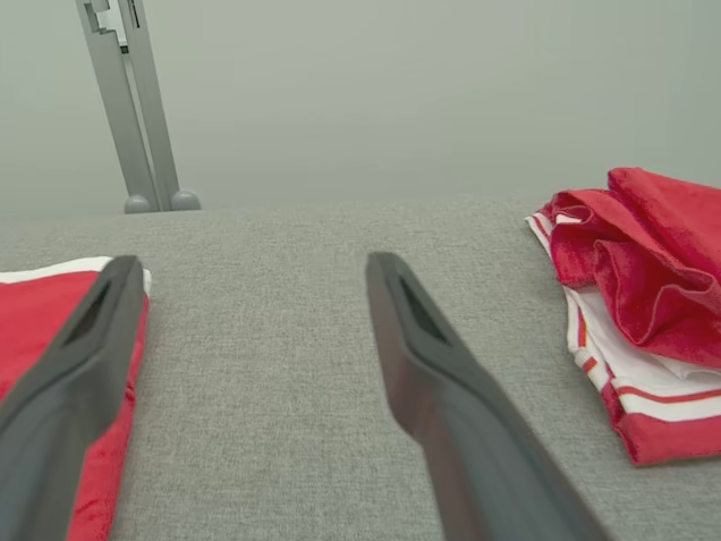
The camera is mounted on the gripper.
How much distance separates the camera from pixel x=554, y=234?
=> 33.0 centimeters
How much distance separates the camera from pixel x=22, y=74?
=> 63.8 centimeters
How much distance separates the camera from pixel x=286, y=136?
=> 72.5 centimeters
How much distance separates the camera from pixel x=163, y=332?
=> 30.1 centimeters
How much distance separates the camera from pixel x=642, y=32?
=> 70.0 centimeters
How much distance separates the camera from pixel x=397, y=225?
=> 41.3 centimeters
